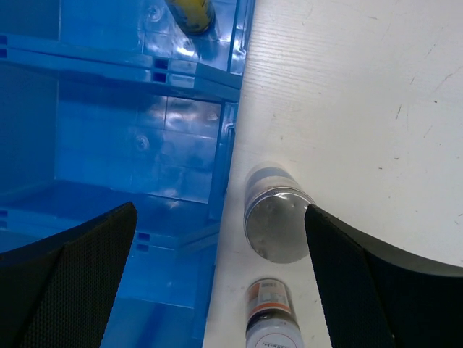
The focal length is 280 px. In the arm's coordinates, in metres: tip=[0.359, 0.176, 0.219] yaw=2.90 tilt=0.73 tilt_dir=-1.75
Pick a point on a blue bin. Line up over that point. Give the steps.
Blue bin: at (119, 104)
Going straight down, the gripper lands at: (236, 165)
Gap right in the image ≈ -0.142 m
Gap up in the image ≈ 0.072 m
Image right, in the arm's axes = (cos(yaw), sin(yaw)) = (cos(2.90), sin(2.90)) = (-0.971, 0.239)
Image up, in the arm's axes = (-sin(yaw), cos(yaw)) = (-0.239, -0.971)
Move = gap right · image right + gap up · image up = -0.142 · (-0.971, 0.239) + 0.072 · (-0.239, -0.971) = (0.121, -0.104) m
Target = tip + move = (0.359, 0.176) + (0.121, -0.104) = (0.480, 0.072) m
Length of the move = √(0.121² + (-0.104)²) = 0.160 m
Lined up already (within 0.02 m)? 0.160 ≥ 0.02, so no
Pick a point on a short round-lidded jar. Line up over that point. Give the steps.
Short round-lidded jar: at (272, 328)
Going straight down, the gripper lands at: (236, 165)
Gap right in the image ≈ 0.043 m
Gap up in the image ≈ -0.157 m
Image right, in the arm's axes = (cos(yaw), sin(yaw)) = (cos(2.90), sin(2.90)) = (-0.971, 0.239)
Image up, in the arm's axes = (-sin(yaw), cos(yaw)) = (-0.239, -0.971)
Move = gap right · image right + gap up · image up = 0.043 · (-0.971, 0.239) + (-0.157) · (-0.239, -0.971) = (-0.004, 0.163) m
Target = tip + move = (0.359, 0.176) + (-0.004, 0.163) = (0.355, 0.339) m
Length of the move = √((-0.004)² + 0.163²) = 0.163 m
Lined up already (within 0.02 m)? 0.163 ≥ 0.02, so no
